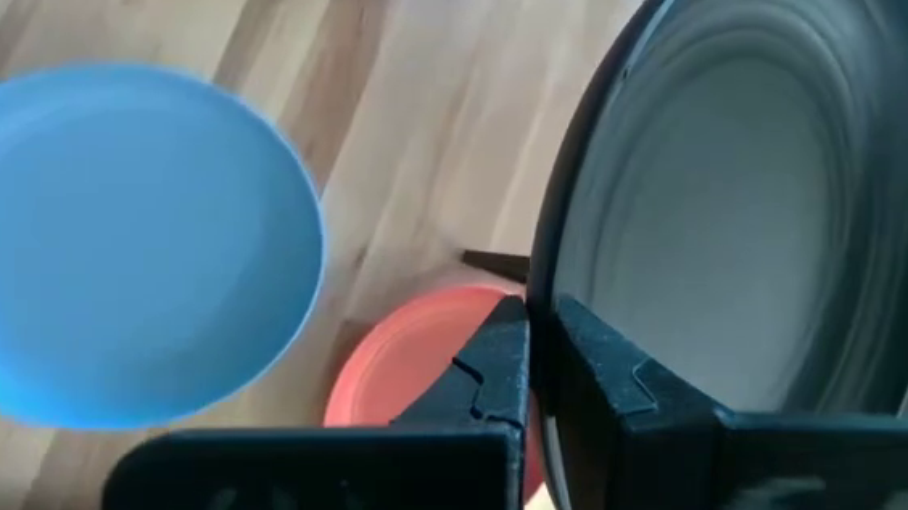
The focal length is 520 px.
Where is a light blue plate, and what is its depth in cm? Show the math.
Position in the image: (144, 234)
Edge pixels: (143, 66), (143, 425)
Span in the image = 425 − 66 = 359 px
True span ≈ 20.0 cm
Depth = focal length × true span / span in the image = 520 × 20.0 / 359 = 29.0 cm
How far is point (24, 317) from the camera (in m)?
0.284
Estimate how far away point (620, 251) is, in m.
0.140
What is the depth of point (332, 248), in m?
0.362
